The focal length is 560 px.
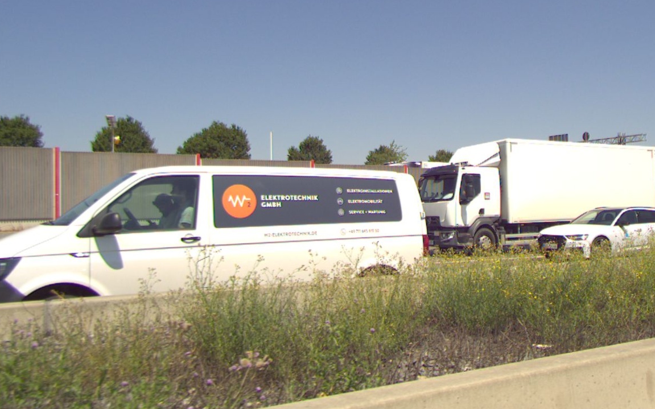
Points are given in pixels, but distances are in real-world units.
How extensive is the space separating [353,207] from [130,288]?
261cm

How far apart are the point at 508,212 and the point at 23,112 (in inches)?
2767

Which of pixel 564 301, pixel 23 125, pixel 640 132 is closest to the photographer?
pixel 564 301

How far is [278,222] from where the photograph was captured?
6.61m

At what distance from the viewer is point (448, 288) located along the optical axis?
150 inches

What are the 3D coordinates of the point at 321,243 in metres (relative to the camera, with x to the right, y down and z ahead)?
(-0.06, 0.45, 6.77)

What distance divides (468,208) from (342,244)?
2.01 metres

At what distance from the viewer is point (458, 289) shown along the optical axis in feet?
12.6

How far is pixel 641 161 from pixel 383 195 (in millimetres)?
16424

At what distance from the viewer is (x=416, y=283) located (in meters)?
3.52

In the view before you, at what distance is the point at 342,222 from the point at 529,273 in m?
3.22

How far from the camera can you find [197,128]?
79352 millimetres

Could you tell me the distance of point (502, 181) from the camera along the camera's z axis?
1711 cm

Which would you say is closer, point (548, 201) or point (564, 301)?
point (564, 301)

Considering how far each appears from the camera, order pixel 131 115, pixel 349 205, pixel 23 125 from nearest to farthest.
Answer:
pixel 349 205 → pixel 23 125 → pixel 131 115

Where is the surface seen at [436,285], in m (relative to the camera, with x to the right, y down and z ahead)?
(0.74, 0.52, 3.72)

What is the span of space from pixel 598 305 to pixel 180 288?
13.8ft

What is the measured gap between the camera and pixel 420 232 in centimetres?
732

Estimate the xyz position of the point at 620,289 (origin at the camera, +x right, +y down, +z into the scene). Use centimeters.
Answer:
(205, 57, 370)

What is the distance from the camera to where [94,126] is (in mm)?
75876

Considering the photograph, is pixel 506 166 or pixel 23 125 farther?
pixel 23 125

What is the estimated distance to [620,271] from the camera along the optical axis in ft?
15.7

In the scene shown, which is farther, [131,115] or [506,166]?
[131,115]
